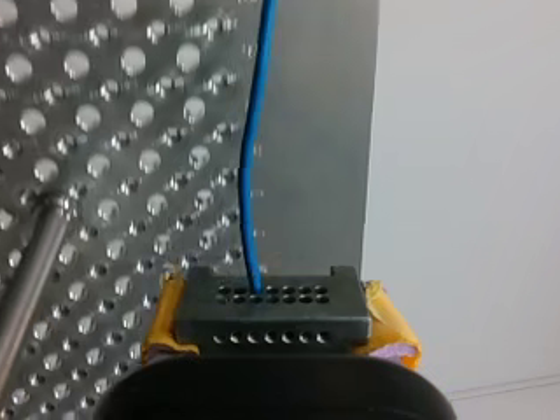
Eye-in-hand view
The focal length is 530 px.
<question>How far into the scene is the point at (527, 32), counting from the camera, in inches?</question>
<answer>The point at (527, 32) sits about 36.6 in away.</answer>
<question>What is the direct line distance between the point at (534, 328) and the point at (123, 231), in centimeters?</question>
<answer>About 127.1 cm, straight-line.</answer>
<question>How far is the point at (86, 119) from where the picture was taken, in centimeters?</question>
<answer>19.9 cm.</answer>
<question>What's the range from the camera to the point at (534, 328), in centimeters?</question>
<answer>Maybe 126.9 cm.</answer>
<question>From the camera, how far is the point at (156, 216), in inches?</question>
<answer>Looks like 8.8 in.</answer>
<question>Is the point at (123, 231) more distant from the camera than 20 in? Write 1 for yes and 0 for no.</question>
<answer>0</answer>
